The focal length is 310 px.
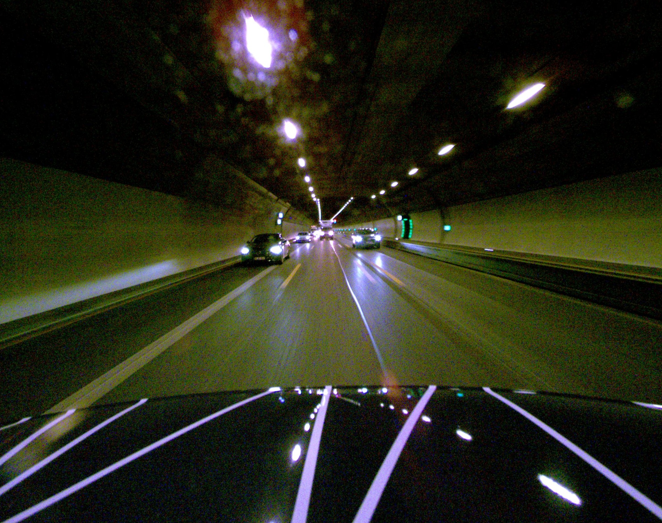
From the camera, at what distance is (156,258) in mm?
10435

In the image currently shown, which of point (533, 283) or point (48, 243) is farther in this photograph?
point (533, 283)

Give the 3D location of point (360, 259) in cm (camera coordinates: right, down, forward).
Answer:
(165, -18, 1726)

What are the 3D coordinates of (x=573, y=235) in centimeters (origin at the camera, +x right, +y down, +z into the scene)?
(965, -106, 1226)

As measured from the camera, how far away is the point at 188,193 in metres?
12.5

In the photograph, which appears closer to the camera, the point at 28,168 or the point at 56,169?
the point at 28,168

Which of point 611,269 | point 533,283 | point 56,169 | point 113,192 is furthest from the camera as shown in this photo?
point 611,269

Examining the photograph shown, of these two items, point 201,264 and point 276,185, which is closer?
point 201,264

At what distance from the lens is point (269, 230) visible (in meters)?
31.7

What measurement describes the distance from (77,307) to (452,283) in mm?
9544

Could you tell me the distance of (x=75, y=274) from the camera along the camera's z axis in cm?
715

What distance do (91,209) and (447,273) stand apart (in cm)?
1087

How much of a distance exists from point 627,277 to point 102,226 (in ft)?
48.5

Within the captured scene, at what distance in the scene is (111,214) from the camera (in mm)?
8418

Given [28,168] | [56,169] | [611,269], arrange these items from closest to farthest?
[28,168] → [56,169] → [611,269]

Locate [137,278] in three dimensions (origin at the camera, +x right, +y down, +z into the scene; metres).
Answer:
(-5.81, 0.49, 9.29)

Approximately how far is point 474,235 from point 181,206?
58.0 ft

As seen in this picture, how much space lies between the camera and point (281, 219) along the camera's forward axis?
3843 cm

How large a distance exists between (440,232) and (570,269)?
1565 cm

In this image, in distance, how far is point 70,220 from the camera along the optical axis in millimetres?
7080

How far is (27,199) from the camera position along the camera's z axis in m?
5.96

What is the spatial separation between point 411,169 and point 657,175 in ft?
33.1

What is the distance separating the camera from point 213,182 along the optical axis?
14270 mm
